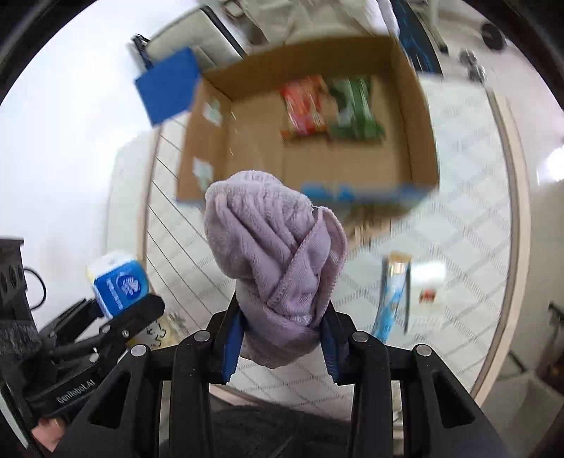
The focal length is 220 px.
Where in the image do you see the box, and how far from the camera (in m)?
(420, 116), 0.178 m

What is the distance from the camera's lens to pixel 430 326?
9.97 inches

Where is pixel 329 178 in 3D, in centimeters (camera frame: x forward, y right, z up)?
(31.4, 7.4, 9.1)

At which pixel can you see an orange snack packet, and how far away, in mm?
[305,106], 304 mm

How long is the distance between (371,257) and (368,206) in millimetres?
74

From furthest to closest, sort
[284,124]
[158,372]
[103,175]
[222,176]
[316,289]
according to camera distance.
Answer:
[103,175] → [222,176] → [284,124] → [316,289] → [158,372]

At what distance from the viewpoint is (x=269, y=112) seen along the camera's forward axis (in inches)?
14.01

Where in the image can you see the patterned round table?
(458, 247)

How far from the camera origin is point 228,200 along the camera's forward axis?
0.270ft

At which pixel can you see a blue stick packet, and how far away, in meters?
(391, 296), 0.274 meters

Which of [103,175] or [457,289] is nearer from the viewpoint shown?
[457,289]

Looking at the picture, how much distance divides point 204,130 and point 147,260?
0.38 meters

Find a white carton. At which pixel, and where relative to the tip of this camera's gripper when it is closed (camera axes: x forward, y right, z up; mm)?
(428, 282), offset (131, 216, -27)

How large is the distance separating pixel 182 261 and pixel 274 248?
0.42m

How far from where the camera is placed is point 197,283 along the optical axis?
0.43 m

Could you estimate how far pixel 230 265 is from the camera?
3.49 inches

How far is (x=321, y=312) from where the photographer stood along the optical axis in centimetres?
9.6

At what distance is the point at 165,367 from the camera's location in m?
0.06

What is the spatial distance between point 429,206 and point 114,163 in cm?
98.4

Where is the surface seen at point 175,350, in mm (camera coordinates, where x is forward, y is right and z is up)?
(71, -42, -44)

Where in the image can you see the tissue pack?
(118,282)

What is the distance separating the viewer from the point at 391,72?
252 mm

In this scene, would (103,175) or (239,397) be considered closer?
(239,397)
